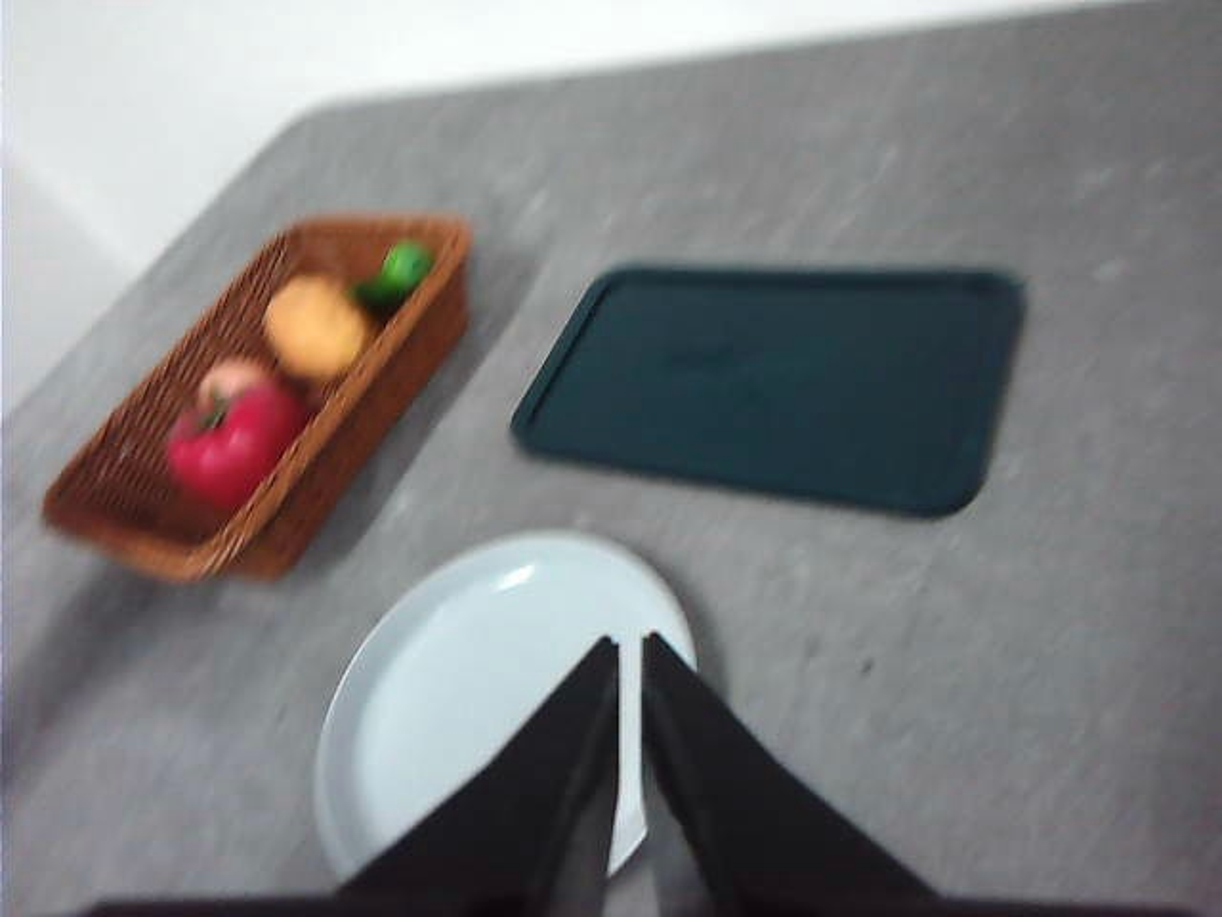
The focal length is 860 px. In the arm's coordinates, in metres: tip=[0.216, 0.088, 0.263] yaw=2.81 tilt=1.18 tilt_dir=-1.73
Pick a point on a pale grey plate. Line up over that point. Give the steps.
Pale grey plate: pixel (430, 747)
Spot straight below the gripper: below the image
Error right in the image ≈ -0.190 m
Error up in the image ≈ 0.120 m
Image right, in the arm's axes = (cos(yaw), sin(yaw)) = (cos(2.81), sin(2.81)) = (-0.946, 0.326)
Image up, in the arm's axes = (-sin(yaw), cos(yaw)) = (-0.326, -0.946)
Move = error right * image right + error up * image up = -0.190 * (-0.946, 0.326) + 0.120 * (-0.326, -0.946) = (0.141, -0.175) m
Goal = tip + move = (0.216, 0.088) + (0.141, -0.175) = (0.357, -0.087) m
Distance to move = sqrt(0.141^2 + (-0.175)^2) = 0.225 m
Lined up before moving (within 0.02 m)? 0.225 >= 0.02, so no
